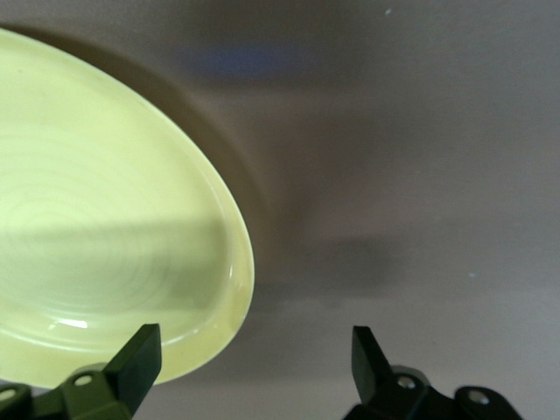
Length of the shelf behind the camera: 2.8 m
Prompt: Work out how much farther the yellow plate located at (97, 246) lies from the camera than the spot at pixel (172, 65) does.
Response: 4.0 cm

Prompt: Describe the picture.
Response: A shiny yellow-green plate or shallow bowl sits on a smooth grey surface, with two black gripper fingers at the bottom edge.

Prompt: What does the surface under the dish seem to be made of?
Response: Smooth metal, perhaps

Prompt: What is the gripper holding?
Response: Nothing; it's open

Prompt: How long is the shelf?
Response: The shelf is 2.8 m long.

